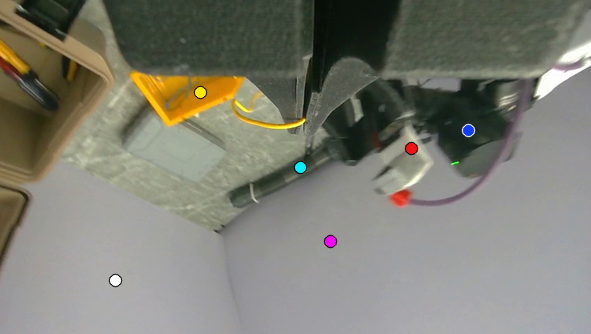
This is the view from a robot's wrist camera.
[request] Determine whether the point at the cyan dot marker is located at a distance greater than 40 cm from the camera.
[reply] yes
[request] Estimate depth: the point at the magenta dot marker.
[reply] 77.0 cm
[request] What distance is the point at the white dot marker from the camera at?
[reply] 57.9 cm
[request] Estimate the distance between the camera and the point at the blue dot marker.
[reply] 32.2 cm
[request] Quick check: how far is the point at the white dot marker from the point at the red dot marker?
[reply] 58.4 cm
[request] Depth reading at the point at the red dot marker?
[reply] 31.0 cm
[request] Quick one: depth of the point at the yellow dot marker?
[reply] 61.7 cm
